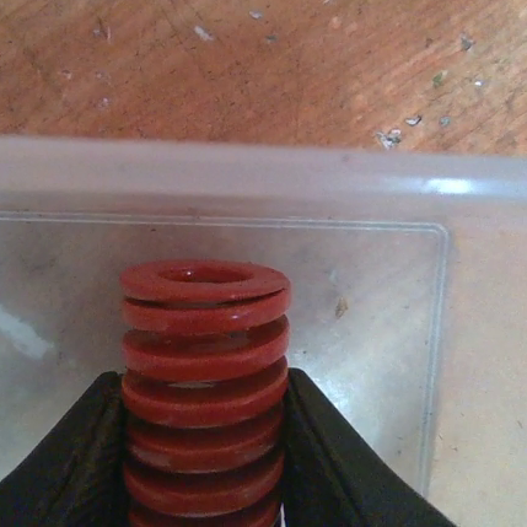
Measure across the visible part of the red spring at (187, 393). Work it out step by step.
Physical size ~ 2.6 cm
Edge pixels: (123, 393), (283, 393)
Size in pixels = 283 - 123 = 160 px
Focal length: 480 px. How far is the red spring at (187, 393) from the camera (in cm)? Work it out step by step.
Depth = focal length * physical size / size in pixels = 480 * 2.6 / 160 = 7.8 cm
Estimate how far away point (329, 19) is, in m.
0.099
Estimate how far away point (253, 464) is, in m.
0.078
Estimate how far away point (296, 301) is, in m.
0.105
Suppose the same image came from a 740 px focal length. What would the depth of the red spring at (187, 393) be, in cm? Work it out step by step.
Depth = focal length * physical size / size in pixels = 740 * 2.6 / 160 = 12.0 cm
